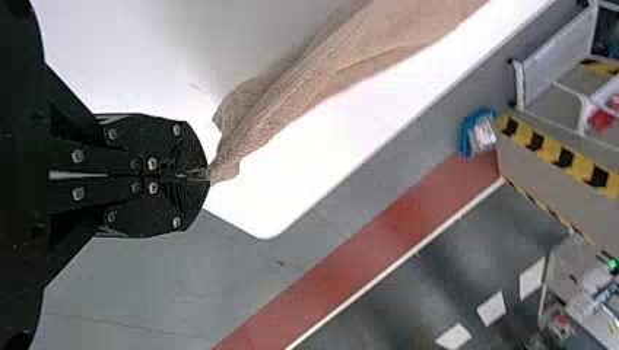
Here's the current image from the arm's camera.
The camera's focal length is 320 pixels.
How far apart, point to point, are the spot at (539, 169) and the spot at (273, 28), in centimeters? around 233.0 centimeters
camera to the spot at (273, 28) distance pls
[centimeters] around 38.9 centimeters
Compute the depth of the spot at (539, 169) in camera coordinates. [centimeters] around 211.1 centimeters
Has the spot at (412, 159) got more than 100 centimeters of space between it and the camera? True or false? true
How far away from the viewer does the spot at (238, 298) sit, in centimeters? around 214.4 centimeters
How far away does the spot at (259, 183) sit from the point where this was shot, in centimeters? around 53.0 centimeters
